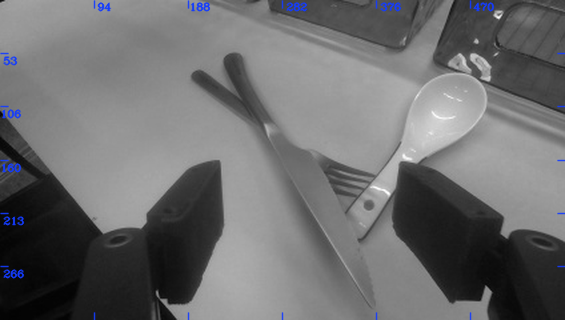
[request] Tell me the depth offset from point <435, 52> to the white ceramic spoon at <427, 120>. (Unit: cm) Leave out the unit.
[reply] -3.1
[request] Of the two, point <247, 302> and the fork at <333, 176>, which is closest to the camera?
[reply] point <247, 302>
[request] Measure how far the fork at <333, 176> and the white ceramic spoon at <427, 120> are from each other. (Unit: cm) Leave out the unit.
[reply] 7.7
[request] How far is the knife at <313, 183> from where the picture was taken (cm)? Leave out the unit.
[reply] 17.1
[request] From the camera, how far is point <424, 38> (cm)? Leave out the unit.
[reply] 25.4
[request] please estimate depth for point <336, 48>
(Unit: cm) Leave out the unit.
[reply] 26.1
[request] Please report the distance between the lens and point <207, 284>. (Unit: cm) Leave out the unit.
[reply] 16.5
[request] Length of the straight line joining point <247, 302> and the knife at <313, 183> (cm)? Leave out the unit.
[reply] 7.5
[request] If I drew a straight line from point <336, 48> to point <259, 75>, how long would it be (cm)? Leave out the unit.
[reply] 7.4
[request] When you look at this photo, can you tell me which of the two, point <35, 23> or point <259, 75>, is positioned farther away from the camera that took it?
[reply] point <35, 23>
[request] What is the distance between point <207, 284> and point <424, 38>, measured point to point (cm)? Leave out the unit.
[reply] 26.1
